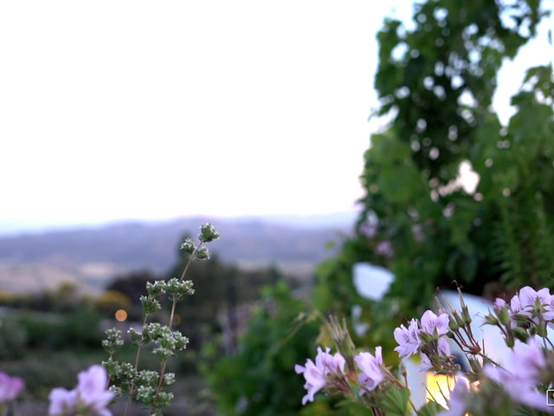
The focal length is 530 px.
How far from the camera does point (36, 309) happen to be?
16250 millimetres

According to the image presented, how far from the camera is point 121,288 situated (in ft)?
54.4

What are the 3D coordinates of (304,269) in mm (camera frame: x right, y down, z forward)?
(824, 1870, 16141)

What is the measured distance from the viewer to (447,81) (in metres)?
2.36

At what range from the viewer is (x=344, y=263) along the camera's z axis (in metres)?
3.35

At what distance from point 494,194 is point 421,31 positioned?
892 mm

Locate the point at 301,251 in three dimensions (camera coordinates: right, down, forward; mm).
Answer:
(779, 1380, 16859)

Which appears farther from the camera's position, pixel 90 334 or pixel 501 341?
pixel 90 334

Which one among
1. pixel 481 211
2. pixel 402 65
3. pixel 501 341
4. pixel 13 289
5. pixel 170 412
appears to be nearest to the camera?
pixel 501 341

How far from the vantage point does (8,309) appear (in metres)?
15.3

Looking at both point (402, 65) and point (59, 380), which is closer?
point (402, 65)

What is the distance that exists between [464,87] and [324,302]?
4.30 feet

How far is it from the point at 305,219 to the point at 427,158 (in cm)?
1454

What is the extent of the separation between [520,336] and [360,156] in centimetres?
276

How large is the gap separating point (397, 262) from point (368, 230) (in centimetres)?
111

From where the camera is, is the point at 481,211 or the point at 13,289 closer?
the point at 481,211

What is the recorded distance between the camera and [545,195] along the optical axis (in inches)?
66.4

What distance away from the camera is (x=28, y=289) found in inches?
667

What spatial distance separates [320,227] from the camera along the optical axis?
14.9m

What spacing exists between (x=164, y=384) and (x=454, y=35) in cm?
208

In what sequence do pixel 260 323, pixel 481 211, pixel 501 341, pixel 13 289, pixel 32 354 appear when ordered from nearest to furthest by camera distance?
pixel 501 341, pixel 481 211, pixel 260 323, pixel 32 354, pixel 13 289

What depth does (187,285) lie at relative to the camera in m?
0.54

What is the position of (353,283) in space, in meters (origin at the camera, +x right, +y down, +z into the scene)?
(0.44, 0.44, 3.07)
